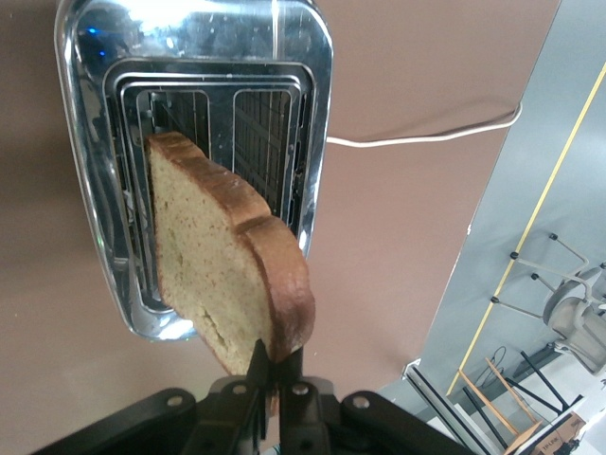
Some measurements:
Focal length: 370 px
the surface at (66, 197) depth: 36.3 centimetres
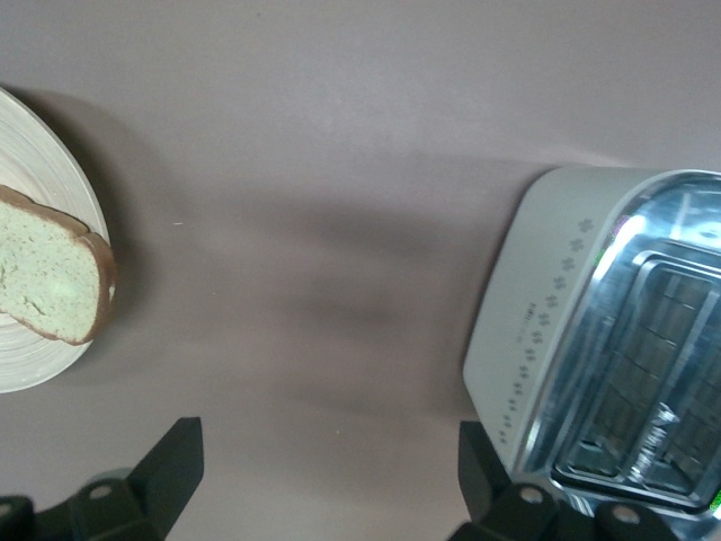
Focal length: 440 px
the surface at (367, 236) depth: 42.4 centimetres
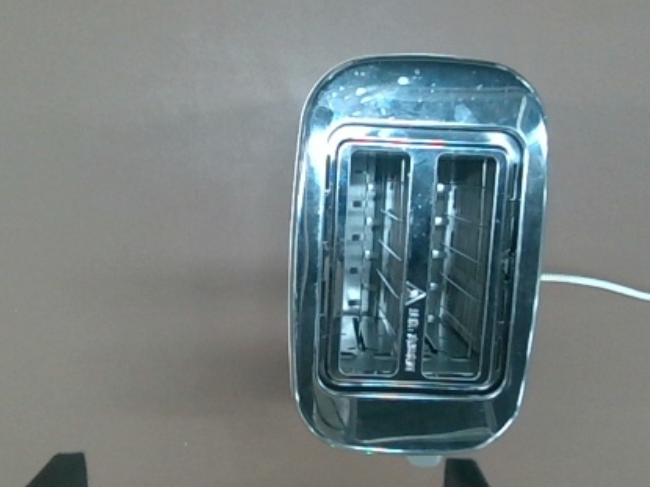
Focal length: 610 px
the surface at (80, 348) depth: 55.9 centimetres
